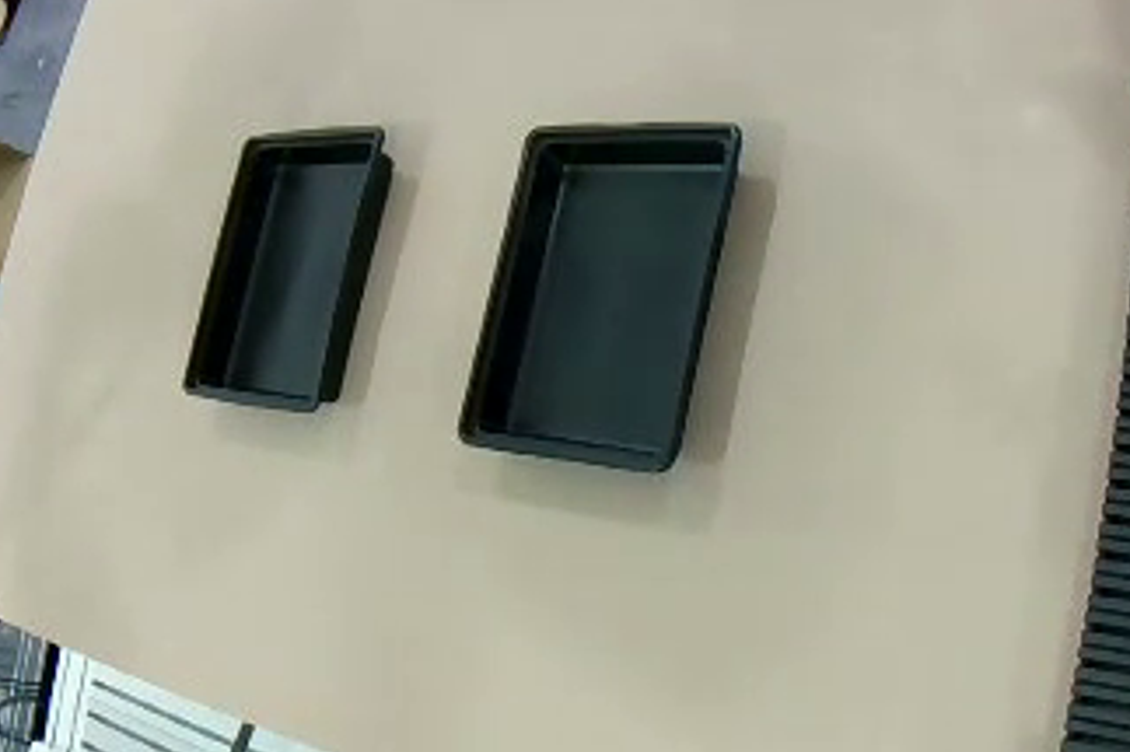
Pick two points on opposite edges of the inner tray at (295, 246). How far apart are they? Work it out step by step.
True span ~ 18.8 cm
Edge pixels: (258, 402), (322, 133)
Span in pixels = sqrt((322 - 258)**2 + (402 - 133)**2) = 277 px
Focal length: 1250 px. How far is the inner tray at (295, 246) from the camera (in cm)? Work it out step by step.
Depth = focal length * true span / span in pixels = 1250 * 18.8 / 277 = 84.8 cm
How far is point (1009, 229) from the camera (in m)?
0.59
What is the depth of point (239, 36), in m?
0.93
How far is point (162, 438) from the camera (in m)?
0.88
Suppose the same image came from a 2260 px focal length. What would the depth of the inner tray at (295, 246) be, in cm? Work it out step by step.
Depth = focal length * true span / span in pixels = 2260 * 18.8 / 277 = 153.4 cm
